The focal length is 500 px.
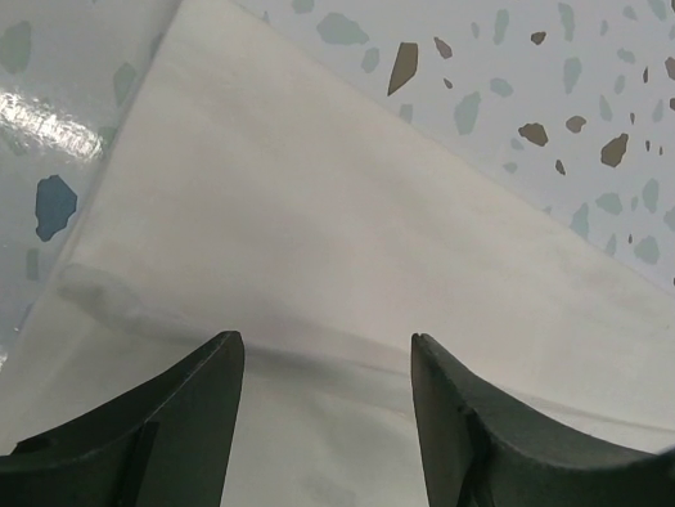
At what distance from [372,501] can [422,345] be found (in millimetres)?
124

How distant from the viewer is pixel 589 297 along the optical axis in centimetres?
26.6

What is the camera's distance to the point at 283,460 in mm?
204

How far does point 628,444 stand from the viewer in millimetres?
283

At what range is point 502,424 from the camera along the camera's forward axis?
8.1 cm

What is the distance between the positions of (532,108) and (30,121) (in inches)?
8.50

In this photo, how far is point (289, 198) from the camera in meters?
0.201

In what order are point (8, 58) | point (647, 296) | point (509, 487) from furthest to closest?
point (647, 296)
point (8, 58)
point (509, 487)

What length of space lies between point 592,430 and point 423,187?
0.171m

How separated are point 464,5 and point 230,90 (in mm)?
119

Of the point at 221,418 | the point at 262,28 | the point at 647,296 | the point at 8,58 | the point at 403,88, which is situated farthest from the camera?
the point at 647,296

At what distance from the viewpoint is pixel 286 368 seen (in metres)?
0.202

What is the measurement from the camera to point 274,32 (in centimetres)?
19.6

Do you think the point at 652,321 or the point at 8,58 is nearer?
the point at 8,58

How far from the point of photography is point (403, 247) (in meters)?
0.221

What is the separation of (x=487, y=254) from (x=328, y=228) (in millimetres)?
83

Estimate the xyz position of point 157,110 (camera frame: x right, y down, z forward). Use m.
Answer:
(-0.064, -0.051, 0.181)

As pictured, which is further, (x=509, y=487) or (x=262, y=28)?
(x=262, y=28)

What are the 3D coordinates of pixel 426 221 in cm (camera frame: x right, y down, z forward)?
(4.0, -1.4, 22.5)

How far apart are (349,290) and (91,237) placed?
0.099 m

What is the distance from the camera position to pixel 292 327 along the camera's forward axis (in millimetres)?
203

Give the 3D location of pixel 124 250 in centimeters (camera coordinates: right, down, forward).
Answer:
(-7.5, -0.1, 17.9)

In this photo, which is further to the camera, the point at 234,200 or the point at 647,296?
the point at 647,296
